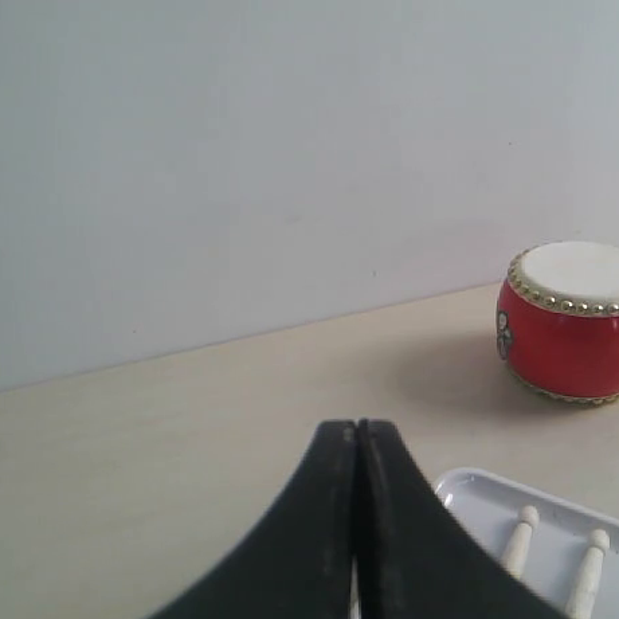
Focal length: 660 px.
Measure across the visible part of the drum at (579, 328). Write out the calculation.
Real size ≈ 14.4 cm
Opposite edges: (579, 242), (579, 400)
Apparent size = 400 - 242 = 158 px
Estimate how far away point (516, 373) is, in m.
0.602
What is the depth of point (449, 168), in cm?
68.0
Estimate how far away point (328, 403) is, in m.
0.603
